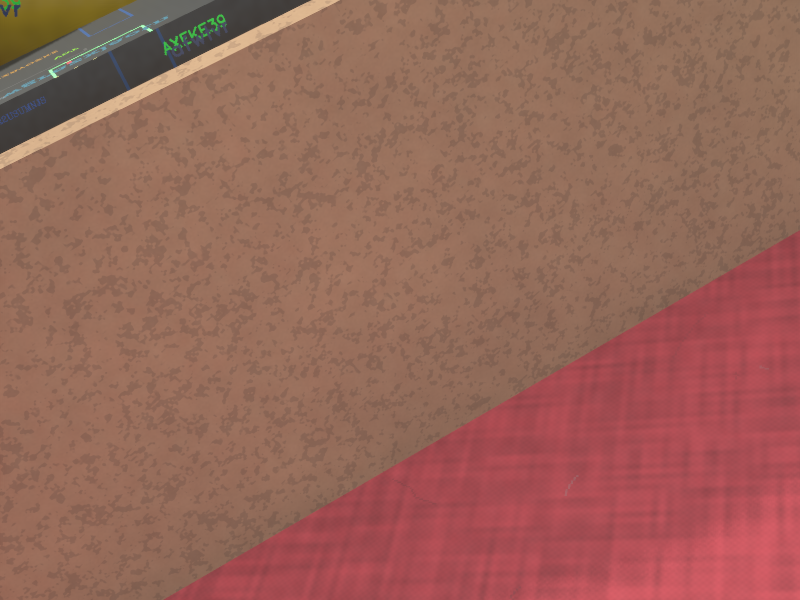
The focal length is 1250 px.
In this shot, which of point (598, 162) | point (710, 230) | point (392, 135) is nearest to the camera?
point (392, 135)

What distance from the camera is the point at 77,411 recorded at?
0.274 m

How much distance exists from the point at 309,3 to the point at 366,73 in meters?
0.019

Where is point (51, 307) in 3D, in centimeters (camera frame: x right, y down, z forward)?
(-7.2, 0.2, 26.0)

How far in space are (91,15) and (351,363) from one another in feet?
0.451

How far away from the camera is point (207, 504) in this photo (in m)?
0.302

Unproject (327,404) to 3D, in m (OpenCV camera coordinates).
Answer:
(-0.018, 0.025, 0.303)

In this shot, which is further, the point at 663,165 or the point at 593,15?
the point at 663,165

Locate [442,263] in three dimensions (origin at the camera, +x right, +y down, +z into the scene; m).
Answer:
(0.010, -0.009, 0.298)

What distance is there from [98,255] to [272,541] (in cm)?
9.4

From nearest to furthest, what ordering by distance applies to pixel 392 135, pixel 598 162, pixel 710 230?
pixel 392 135, pixel 598 162, pixel 710 230

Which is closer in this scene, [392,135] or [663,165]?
[392,135]

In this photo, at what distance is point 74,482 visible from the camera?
283 mm

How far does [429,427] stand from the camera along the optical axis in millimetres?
321

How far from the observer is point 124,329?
270mm

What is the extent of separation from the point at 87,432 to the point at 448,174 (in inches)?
3.92

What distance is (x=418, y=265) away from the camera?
296 mm

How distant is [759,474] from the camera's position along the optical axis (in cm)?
28.5

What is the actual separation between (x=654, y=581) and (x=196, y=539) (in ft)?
0.361

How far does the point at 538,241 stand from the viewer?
30.8 centimetres

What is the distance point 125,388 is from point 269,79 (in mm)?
76

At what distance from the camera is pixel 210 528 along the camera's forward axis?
306 millimetres
